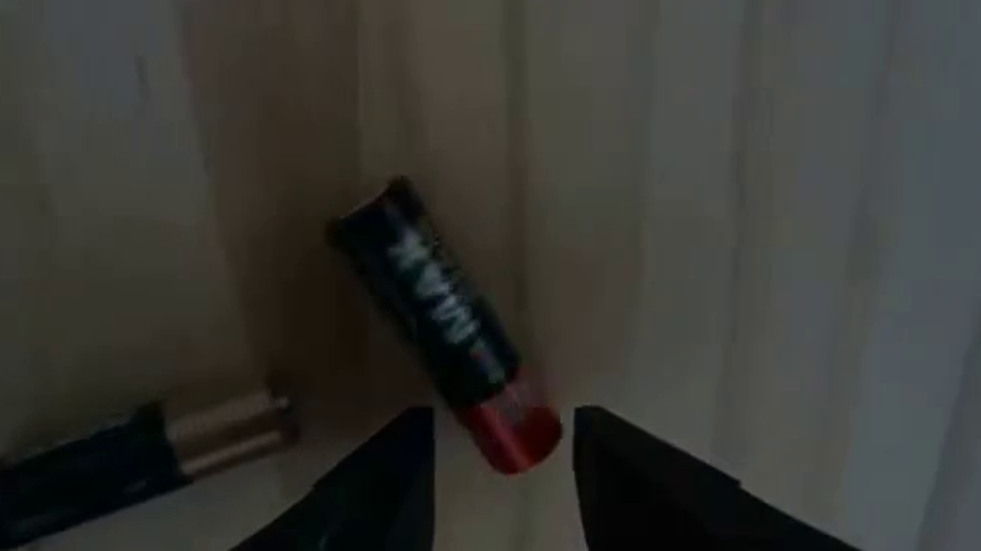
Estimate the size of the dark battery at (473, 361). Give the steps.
True size ≈ 4.8 cm
Edge pixels: (364, 204), (541, 460)
Size in the image = √((541 - 364)² + (460 - 204)²) = 311 px
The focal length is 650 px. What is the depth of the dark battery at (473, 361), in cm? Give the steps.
Distance = focal length · true size / size in the image = 650 · 4.8 / 311 = 10.0 cm
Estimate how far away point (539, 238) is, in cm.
10.7
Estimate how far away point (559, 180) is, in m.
0.105
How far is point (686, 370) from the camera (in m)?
0.118
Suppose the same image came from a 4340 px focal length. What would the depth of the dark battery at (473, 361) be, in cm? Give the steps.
Distance = focal length · true size / size in the image = 4340 · 4.8 / 311 = 67.0 cm
